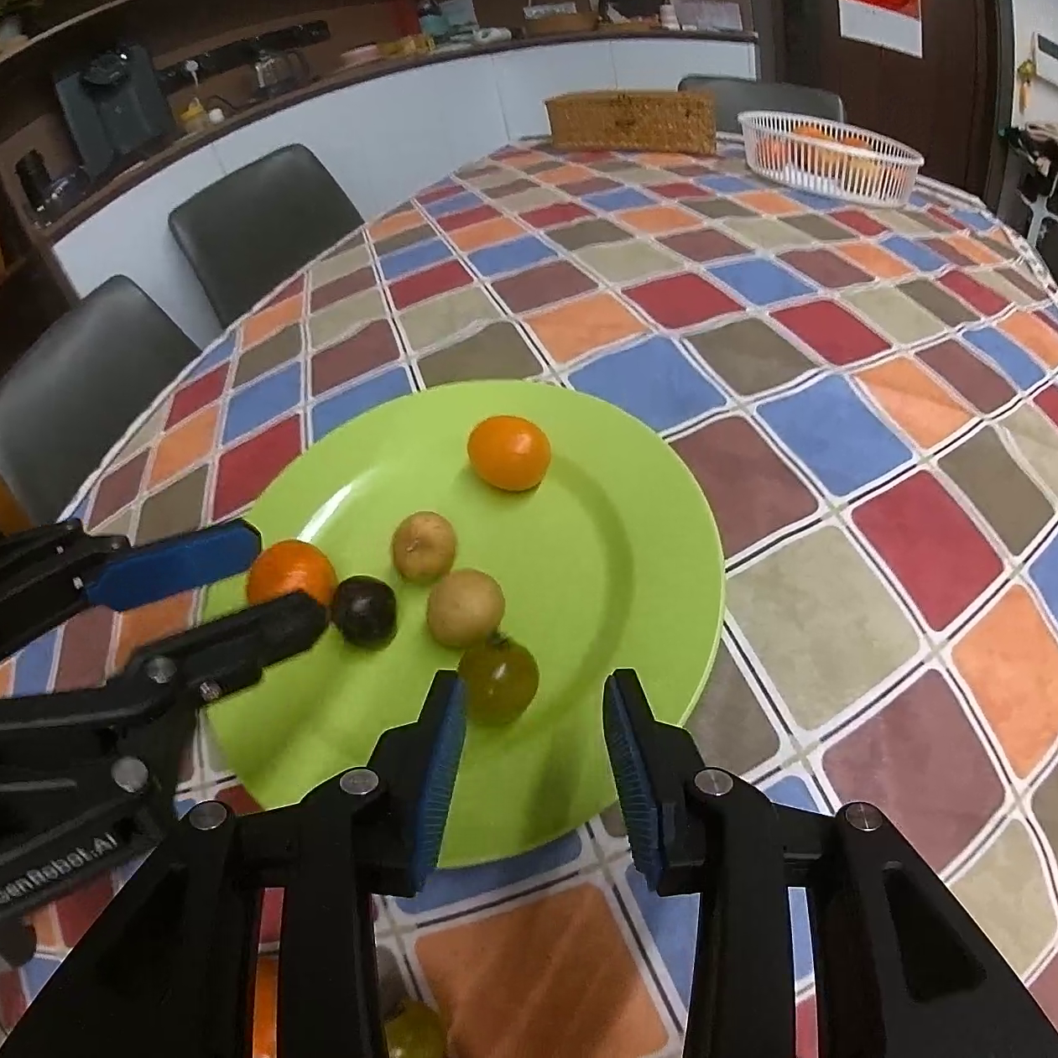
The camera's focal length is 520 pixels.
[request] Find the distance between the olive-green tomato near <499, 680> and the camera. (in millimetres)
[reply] 154 millimetres.
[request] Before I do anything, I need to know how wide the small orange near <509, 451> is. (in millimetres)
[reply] 36 millimetres.
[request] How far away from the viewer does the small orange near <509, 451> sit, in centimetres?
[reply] 21.2 centimetres.
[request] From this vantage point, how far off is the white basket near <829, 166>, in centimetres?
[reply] 43.3 centimetres.
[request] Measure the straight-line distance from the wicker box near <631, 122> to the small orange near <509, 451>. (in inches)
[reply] 27.3 inches.
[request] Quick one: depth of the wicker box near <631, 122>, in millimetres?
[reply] 559 millimetres.
